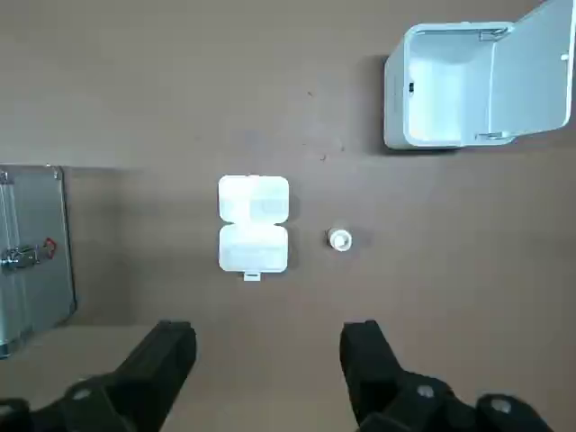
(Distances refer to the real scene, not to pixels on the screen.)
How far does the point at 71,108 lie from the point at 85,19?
13.6cm

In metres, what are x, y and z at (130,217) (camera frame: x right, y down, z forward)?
(-0.265, -0.004, 0.571)

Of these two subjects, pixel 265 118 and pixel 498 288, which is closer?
pixel 265 118

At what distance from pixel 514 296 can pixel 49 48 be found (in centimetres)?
85.6

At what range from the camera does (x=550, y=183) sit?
56.7 cm

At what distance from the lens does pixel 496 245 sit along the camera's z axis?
1.907ft

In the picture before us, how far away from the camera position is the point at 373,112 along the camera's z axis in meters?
0.55

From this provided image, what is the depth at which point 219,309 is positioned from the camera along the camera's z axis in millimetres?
594

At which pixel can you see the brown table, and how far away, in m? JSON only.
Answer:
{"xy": [135, 89], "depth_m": 0.543}

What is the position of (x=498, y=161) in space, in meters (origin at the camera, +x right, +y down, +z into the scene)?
(0.337, -0.095, 0.562)

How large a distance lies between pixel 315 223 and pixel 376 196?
0.358 feet

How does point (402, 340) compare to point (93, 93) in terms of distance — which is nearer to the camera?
point (93, 93)

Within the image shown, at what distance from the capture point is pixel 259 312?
1.954 ft

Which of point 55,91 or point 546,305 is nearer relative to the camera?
point 55,91

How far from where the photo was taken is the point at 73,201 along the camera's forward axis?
1.859ft

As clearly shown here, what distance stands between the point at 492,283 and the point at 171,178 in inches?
22.31

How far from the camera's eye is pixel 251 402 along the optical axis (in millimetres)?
619

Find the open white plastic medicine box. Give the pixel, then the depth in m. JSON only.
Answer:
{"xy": [254, 223], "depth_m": 0.560}

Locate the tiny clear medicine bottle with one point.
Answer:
(338, 240)

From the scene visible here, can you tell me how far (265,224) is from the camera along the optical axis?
56.0cm
